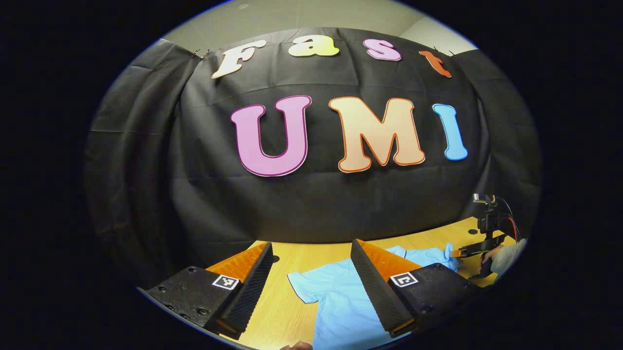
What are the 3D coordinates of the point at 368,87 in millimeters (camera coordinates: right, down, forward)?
(220, -394, 475)

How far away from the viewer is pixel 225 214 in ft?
1.81

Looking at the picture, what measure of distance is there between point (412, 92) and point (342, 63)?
0.33 m

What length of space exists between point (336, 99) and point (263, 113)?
266 millimetres

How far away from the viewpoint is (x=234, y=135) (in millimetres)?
519

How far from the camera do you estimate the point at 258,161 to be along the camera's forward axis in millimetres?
510

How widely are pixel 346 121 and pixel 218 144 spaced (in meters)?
0.49

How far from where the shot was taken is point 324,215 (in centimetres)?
52.2

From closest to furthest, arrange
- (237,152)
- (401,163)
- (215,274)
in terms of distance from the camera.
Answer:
(215,274) → (401,163) → (237,152)

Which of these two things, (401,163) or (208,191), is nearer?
(401,163)

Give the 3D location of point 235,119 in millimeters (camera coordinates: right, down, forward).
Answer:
(-294, -253, 513)

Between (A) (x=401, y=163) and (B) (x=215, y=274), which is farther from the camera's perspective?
(A) (x=401, y=163)

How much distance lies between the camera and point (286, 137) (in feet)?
1.63

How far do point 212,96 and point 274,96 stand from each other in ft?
1.18

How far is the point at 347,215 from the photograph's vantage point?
0.52 meters

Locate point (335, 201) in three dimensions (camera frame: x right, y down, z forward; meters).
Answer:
(0.079, 0.092, 0.511)

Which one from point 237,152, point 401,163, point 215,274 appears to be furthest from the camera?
point 237,152

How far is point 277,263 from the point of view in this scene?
1.410 ft

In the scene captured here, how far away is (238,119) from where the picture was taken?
510 millimetres

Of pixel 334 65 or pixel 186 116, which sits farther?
pixel 186 116

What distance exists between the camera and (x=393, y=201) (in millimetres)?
493

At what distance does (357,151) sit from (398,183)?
194 mm

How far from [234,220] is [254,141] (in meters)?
0.36
